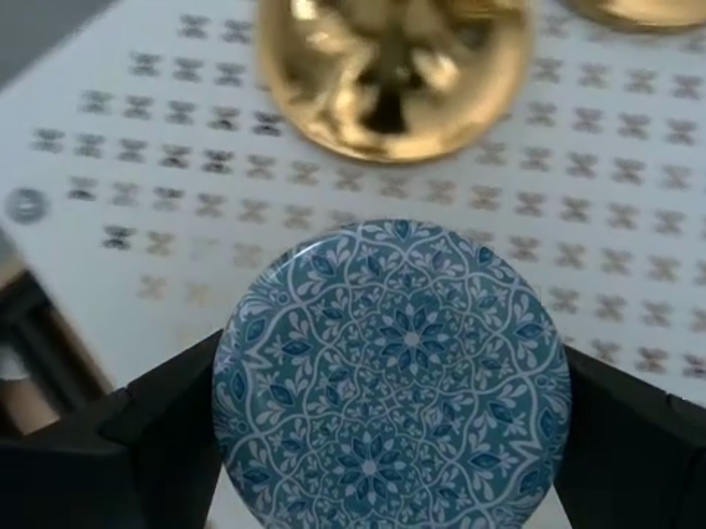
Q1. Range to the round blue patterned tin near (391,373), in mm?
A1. 85

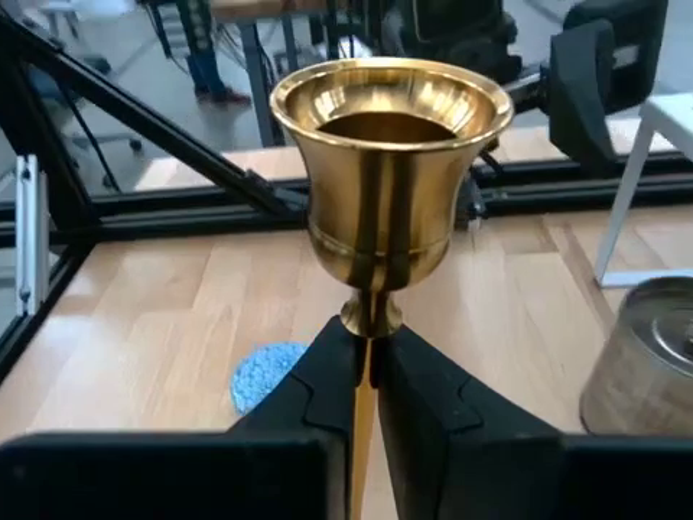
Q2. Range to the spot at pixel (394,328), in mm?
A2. 95

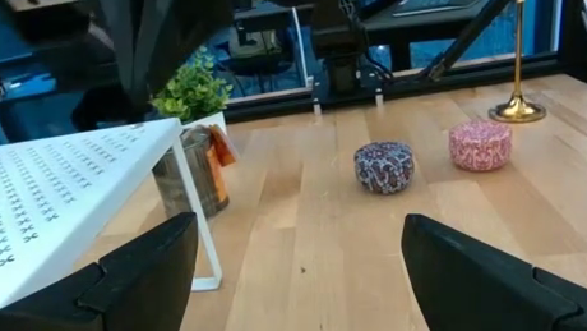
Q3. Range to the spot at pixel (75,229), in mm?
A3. 179

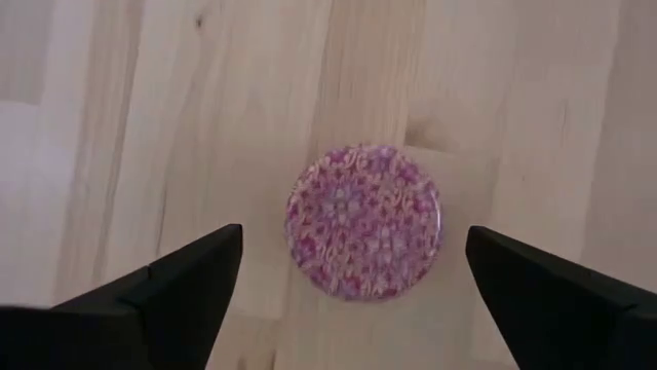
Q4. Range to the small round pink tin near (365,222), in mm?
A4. 123

